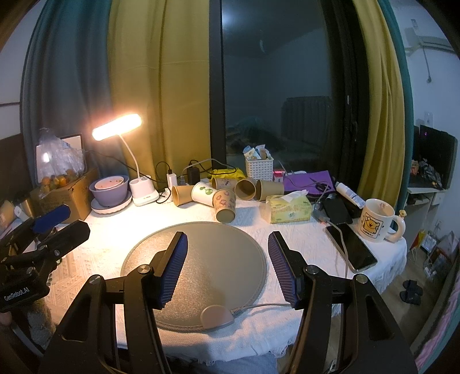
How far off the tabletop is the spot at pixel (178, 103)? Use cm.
33.6 centimeters.
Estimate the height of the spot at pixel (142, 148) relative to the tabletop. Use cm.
19.2 centimeters.
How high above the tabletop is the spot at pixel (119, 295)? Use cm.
21.3 centimeters.
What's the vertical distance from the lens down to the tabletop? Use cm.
28.1 centimeters.
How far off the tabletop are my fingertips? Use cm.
19.6 centimeters.
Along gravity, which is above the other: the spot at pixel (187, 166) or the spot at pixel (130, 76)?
The spot at pixel (130, 76).
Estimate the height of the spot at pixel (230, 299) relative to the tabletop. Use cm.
0.0 centimeters.
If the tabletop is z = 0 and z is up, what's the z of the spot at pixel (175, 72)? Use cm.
45.0 centimeters.
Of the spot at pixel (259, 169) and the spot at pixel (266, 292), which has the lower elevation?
The spot at pixel (266, 292).
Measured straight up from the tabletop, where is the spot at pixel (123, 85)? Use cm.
43.1 centimeters.
